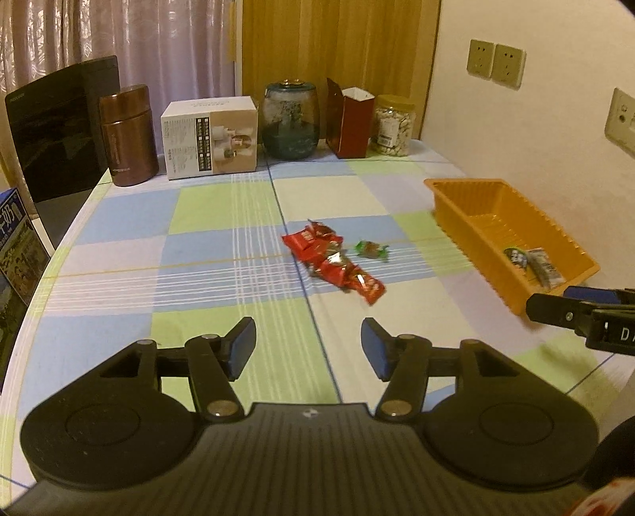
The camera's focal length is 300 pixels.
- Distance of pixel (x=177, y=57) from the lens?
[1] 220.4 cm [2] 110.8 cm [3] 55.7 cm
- 2
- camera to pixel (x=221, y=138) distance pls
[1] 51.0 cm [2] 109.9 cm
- 1
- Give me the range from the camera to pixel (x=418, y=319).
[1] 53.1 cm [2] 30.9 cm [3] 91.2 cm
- 2
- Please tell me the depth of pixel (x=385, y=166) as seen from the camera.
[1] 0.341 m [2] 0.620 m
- 2
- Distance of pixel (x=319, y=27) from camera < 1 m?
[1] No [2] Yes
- 2
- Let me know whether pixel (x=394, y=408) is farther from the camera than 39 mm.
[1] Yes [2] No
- 1
